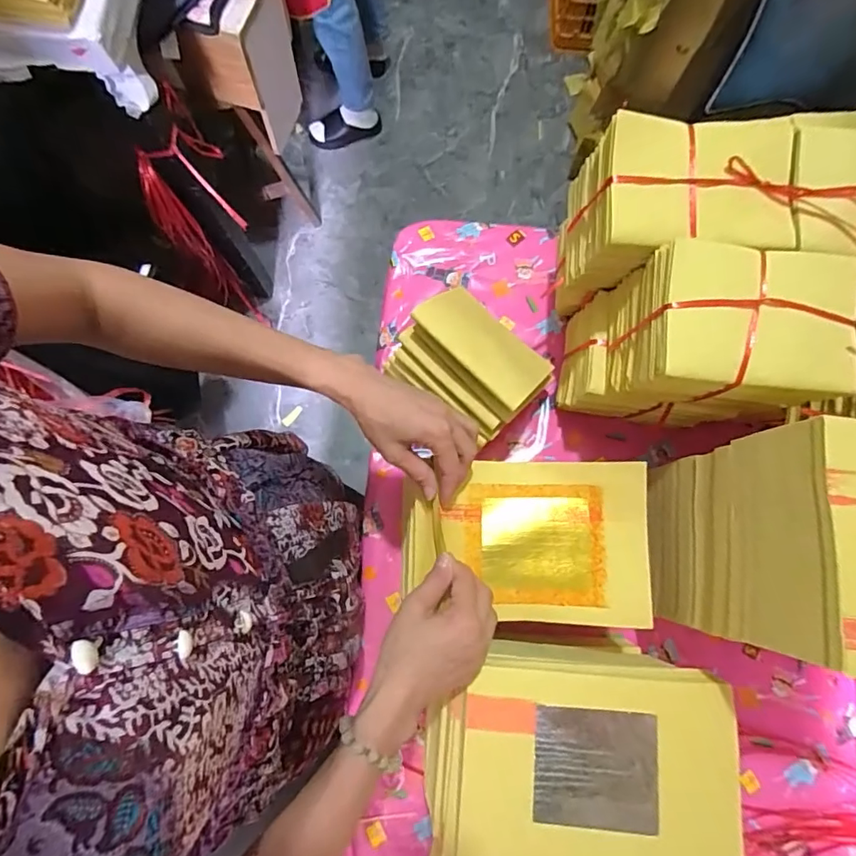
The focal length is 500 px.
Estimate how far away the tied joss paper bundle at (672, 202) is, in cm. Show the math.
Edges: (560, 233), (796, 233)
Actual size ≈ 23.7 cm
Size in the image = 796 - 560 = 236 px
Depth = focal length · actual size / size in the image = 500 · 23.7 / 236 = 50.2 cm
